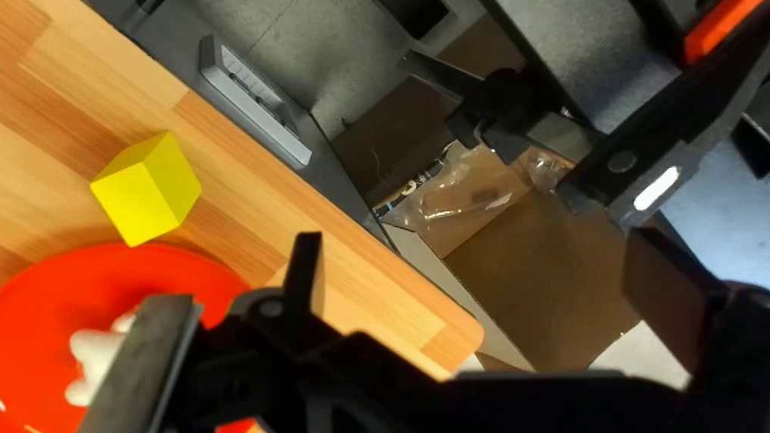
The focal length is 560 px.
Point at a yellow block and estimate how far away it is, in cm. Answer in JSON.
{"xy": [147, 189], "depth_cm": 28.4}
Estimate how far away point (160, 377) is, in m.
0.094
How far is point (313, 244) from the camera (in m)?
0.149
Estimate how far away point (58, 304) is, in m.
0.330
